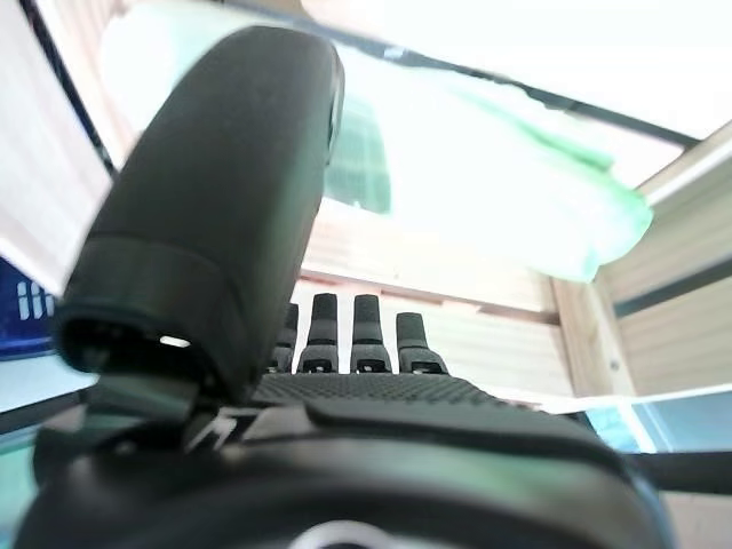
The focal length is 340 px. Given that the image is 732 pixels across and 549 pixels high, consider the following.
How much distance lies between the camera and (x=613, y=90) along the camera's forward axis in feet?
0.622

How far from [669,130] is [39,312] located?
29.47 inches

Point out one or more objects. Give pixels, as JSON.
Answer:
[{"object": "cabbage", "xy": [480, 172]}]

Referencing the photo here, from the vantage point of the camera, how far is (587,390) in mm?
271

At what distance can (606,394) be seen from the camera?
26.0 cm

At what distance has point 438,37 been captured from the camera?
0.568 ft

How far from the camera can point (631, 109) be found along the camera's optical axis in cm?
19.7

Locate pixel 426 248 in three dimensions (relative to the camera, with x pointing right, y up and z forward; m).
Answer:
(0.081, 0.024, 0.307)

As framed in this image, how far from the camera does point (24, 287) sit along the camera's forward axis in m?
0.522

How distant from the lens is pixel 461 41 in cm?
17.5

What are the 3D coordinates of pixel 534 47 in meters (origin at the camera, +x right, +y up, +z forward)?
(0.102, 0.116, 0.174)

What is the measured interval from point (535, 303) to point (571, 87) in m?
0.181

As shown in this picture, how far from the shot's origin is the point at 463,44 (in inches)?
6.92
